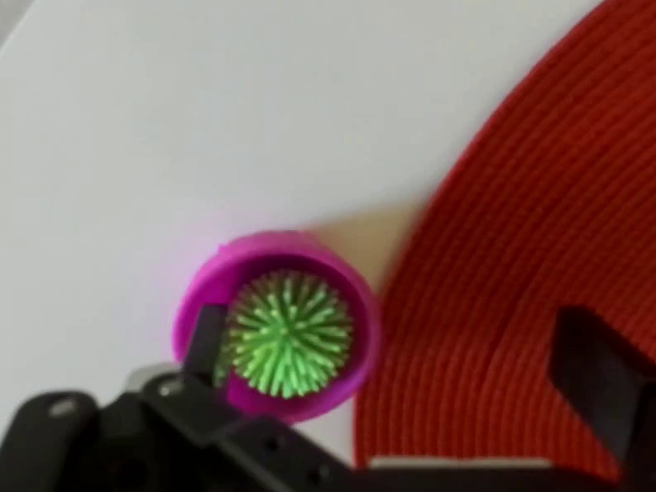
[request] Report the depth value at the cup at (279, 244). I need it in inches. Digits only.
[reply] 6.9
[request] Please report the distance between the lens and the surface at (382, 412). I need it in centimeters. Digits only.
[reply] 22.7
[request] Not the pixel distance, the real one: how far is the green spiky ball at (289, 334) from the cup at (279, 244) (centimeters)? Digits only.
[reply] 2.6
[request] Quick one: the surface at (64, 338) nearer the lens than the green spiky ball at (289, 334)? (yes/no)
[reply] No.
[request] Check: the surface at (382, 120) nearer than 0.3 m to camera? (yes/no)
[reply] Yes.
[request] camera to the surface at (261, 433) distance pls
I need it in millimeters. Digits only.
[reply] 93
